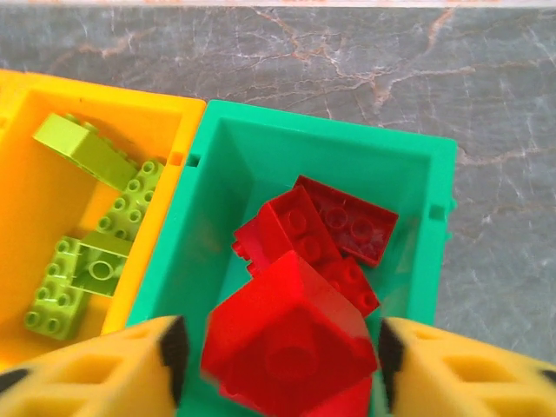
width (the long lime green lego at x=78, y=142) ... 0.02 metres
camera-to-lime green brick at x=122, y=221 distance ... 0.24 metres
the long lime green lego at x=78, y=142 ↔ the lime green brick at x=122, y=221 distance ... 0.06 metres
